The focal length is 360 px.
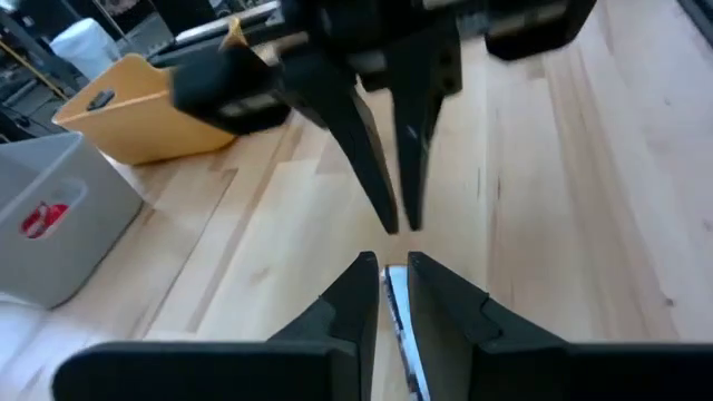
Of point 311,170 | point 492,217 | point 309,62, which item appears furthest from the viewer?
point 311,170

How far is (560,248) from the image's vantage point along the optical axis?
0.183 metres

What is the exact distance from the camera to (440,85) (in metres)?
0.159

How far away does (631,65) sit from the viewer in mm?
251

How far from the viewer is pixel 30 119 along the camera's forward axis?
353.7 cm

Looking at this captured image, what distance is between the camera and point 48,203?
28.0 centimetres

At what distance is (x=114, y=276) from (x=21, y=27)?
4182 millimetres

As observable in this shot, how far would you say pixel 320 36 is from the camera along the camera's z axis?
151 mm

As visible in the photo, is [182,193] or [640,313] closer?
[640,313]

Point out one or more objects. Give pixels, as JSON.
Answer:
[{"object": "bar", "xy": [398, 303]}]

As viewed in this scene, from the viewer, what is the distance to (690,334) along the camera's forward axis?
0.143 meters

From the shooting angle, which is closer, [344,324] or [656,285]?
[344,324]

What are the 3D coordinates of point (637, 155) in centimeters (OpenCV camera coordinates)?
(15.8, -2.7, 20.3)

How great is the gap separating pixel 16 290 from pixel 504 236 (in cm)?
35.4

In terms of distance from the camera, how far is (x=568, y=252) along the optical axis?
7.14 inches

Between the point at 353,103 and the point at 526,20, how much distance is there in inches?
3.40

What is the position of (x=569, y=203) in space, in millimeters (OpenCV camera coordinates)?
(116, 0, 199)

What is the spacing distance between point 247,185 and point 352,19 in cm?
20.4
